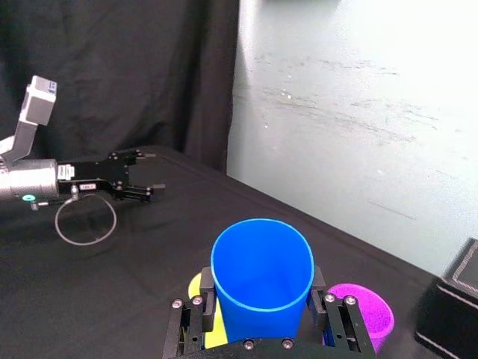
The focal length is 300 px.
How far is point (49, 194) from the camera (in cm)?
41.0
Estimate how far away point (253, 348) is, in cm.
11.7
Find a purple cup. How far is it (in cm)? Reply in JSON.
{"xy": [377, 314], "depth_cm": 30.1}
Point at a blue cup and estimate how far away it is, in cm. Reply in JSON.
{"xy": [261, 256], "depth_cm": 19.2}
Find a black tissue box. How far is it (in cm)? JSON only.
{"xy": [447, 324], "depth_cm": 31.7}
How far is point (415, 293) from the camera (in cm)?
42.0
